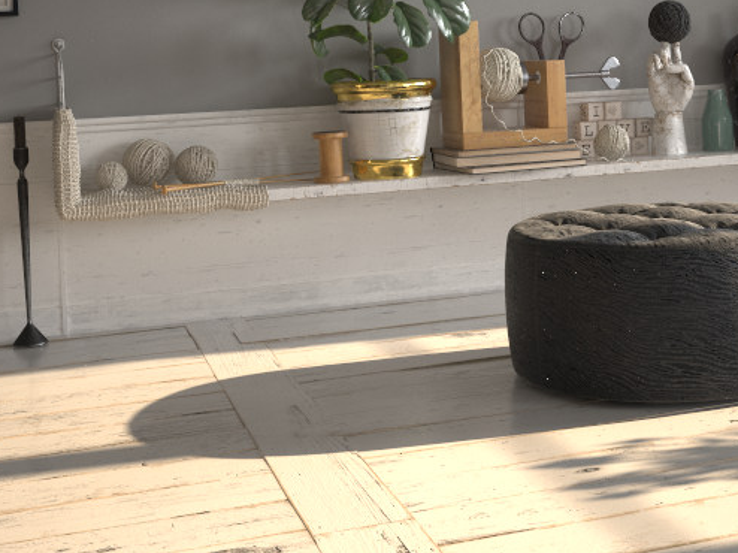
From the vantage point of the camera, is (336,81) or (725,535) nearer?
(725,535)

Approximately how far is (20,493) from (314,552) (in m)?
0.65

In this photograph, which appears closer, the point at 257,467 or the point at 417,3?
the point at 257,467

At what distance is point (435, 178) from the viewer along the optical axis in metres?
3.73

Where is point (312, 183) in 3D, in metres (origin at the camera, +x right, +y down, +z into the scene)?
(-0.16, -0.26, 3.72)

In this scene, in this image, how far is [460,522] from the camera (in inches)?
84.8

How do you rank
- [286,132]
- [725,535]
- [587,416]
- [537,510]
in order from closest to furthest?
[725,535]
[537,510]
[587,416]
[286,132]

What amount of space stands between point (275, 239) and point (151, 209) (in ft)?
1.67

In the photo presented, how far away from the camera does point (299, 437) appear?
2.68m

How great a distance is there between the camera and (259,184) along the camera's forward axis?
3.70 meters

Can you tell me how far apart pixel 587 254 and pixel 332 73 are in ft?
4.44

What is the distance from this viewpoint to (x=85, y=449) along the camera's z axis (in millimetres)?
2714

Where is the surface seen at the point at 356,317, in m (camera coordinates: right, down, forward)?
(-0.03, 0.11, 3.82)

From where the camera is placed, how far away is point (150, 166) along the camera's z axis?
3.69 metres

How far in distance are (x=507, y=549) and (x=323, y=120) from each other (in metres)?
2.11

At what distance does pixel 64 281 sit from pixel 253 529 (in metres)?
1.80

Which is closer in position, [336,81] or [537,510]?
[537,510]

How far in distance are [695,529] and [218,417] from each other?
116cm

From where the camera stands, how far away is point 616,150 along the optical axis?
389cm

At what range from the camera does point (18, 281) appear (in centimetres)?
380

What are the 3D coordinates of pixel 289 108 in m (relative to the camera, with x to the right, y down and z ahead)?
(-0.23, -0.49, 3.88)

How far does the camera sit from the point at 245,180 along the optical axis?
3680mm

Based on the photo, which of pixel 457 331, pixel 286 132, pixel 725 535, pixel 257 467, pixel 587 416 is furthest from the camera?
pixel 286 132
